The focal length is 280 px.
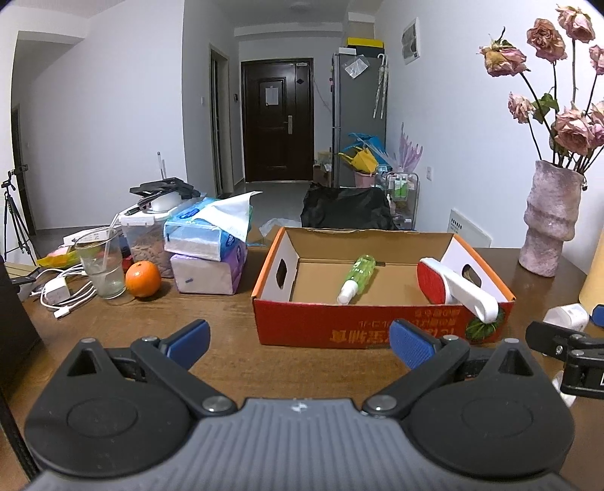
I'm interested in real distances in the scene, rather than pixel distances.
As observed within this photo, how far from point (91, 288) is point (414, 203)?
6.590 ft

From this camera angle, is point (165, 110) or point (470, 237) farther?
point (165, 110)

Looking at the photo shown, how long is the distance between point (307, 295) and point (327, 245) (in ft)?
0.390

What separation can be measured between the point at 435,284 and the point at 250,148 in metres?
4.616

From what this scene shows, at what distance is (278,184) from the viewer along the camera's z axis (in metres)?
4.459

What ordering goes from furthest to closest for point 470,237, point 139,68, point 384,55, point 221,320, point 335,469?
point 384,55
point 139,68
point 470,237
point 221,320
point 335,469

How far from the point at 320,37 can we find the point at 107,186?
3.817 meters

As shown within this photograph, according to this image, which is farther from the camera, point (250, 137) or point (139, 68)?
point (250, 137)

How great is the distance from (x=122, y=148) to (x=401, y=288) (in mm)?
2975

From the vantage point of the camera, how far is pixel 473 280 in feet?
1.289

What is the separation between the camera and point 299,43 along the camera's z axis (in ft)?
12.010

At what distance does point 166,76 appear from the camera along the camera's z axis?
2.076 m

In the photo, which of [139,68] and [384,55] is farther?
[384,55]

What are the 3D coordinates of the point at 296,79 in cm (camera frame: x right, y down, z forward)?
(-7.1, -279.7, 398.8)

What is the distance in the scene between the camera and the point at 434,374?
0.234ft

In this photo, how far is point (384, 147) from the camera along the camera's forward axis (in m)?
2.773

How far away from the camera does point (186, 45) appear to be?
2044 mm

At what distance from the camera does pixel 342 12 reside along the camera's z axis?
9.420 feet

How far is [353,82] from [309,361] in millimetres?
2948

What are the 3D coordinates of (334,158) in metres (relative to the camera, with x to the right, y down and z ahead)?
(0.367, -1.013, 2.946)

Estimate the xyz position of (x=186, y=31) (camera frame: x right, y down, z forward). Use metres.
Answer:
(-1.119, -2.157, 1.969)

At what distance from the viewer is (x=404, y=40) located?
68.45 inches

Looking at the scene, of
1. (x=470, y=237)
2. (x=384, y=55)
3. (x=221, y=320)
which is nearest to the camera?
(x=221, y=320)
